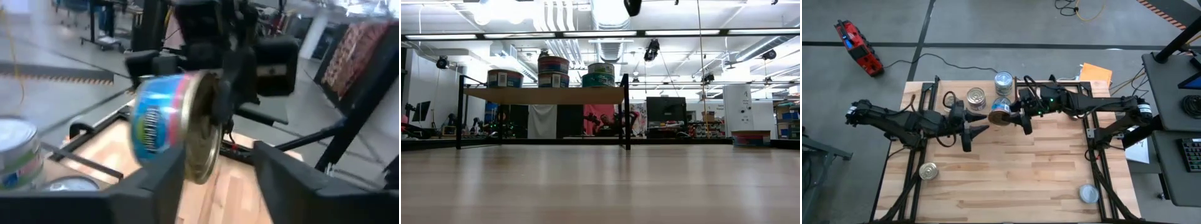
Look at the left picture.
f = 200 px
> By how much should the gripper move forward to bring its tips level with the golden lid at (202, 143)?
About 3.7 centimeters.
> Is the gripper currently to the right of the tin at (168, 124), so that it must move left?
Yes.
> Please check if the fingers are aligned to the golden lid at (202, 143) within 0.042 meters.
Yes.
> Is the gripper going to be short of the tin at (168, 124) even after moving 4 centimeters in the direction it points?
No.
